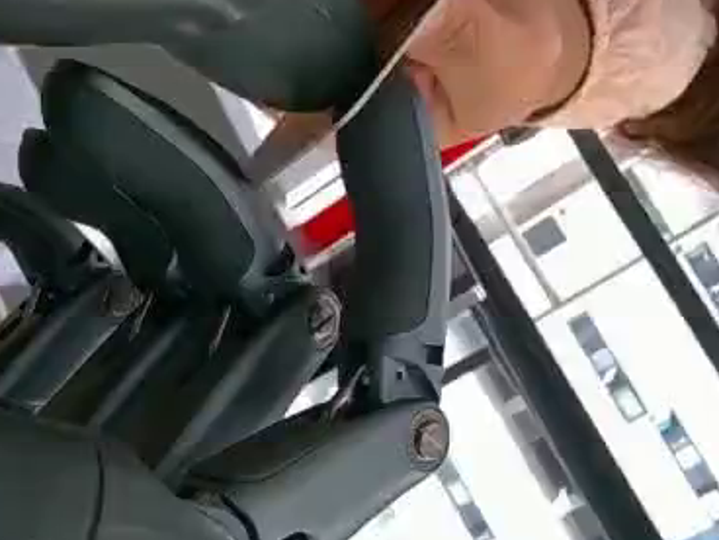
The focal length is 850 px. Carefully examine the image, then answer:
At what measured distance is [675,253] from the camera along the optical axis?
321.9 cm

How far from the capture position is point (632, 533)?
3.25m

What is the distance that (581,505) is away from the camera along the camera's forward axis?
3.39 meters

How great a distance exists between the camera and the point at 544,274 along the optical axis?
135.79 inches

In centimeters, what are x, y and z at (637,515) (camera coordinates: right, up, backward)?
(107.2, -94.6, -325.1)

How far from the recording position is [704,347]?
3.18 metres

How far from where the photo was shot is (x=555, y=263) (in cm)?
343.2

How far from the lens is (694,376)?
320.9 centimetres

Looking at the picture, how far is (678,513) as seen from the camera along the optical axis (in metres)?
3.22

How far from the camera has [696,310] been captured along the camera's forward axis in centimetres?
319.6
